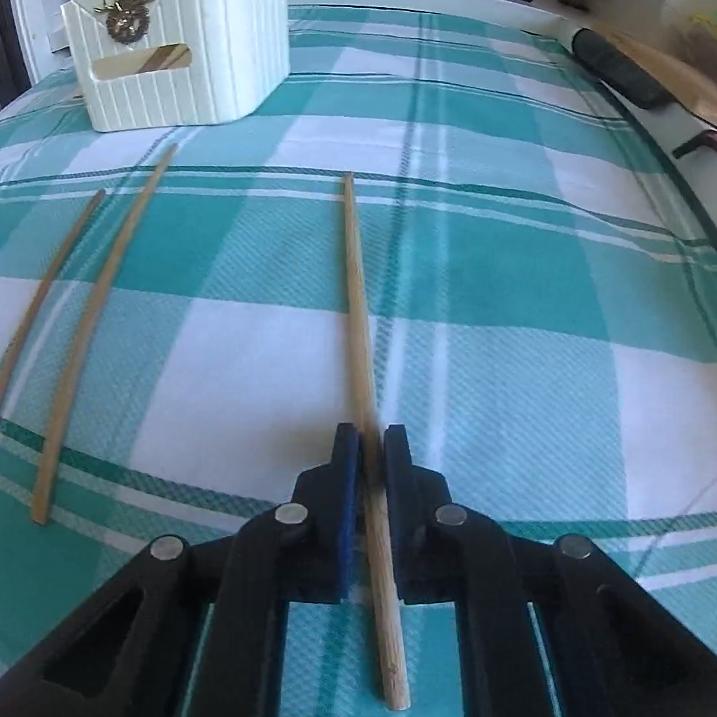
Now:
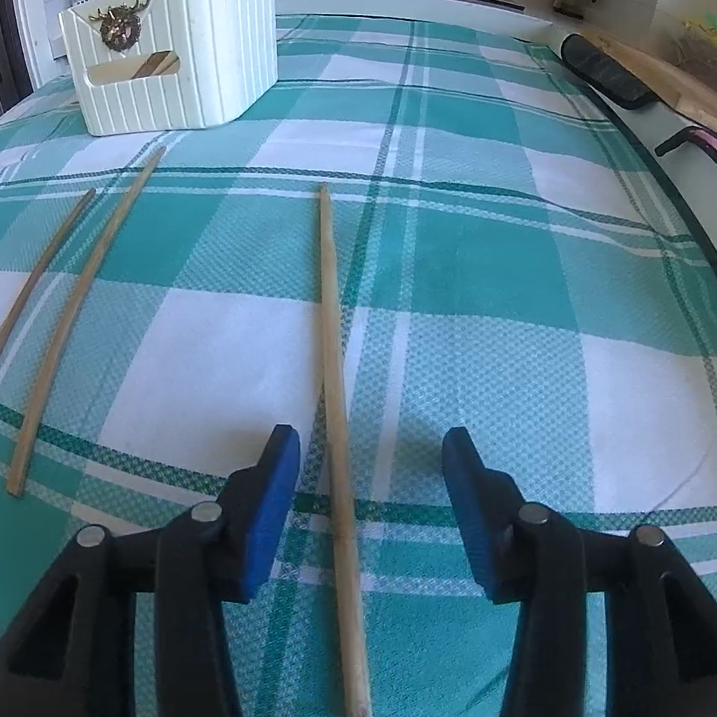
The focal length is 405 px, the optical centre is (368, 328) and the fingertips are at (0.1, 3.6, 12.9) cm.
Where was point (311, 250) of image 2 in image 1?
[339, 256]
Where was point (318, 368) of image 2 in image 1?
[350, 385]
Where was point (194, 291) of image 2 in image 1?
[220, 301]
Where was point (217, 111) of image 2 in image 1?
[231, 106]
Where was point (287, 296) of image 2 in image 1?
[319, 307]
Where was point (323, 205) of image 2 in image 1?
[347, 208]
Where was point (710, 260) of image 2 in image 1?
out of view
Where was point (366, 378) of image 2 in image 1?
[408, 394]
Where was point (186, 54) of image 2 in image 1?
[198, 46]
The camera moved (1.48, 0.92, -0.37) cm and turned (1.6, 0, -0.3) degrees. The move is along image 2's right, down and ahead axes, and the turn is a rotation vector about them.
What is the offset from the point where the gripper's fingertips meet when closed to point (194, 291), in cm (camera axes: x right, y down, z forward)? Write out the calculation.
Match in image 1: (220, 301)
Lens distortion: too large to triangulate
Depth by eye ≈ 16.3 cm
Right of the camera ≈ -7.6 cm
Down from the camera ≈ -1.6 cm
From the fingertips = (right, down, depth) - fingertips = (-7.6, -1.6, 16.3) - (0.1, 3.6, 12.9) = (-7.7, -5.2, 3.4) cm
Between the fingers? no
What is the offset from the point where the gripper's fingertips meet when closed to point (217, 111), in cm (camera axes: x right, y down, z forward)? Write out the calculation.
Match in image 1: (231, 106)
Lens distortion: too large to triangulate
Depth by eye ≈ 25.2 cm
Right of the camera ≈ -11.1 cm
Down from the camera ≈ -15.9 cm
From the fingertips = (right, down, depth) - fingertips = (-11.1, -15.9, 25.2) - (0.1, 3.6, 12.9) = (-11.2, -19.5, 12.3) cm
Between the fingers? no
